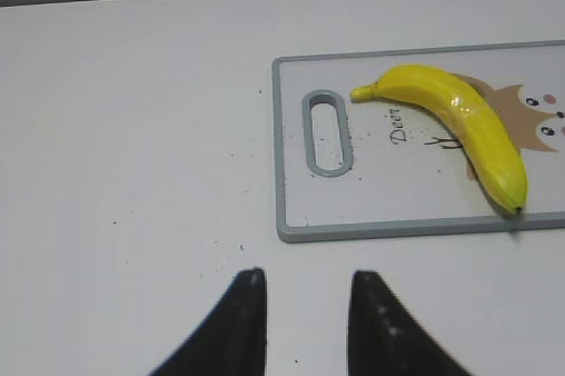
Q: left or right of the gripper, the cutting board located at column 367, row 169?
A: right
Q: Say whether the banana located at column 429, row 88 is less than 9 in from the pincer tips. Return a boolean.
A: false
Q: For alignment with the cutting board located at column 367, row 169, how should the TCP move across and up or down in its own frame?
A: 5.5 cm right and 9.2 cm down
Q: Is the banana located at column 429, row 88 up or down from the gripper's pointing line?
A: down
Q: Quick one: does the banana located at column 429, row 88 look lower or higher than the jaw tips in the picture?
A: higher
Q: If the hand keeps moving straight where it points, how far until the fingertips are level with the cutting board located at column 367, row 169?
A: roughly 31.5 cm
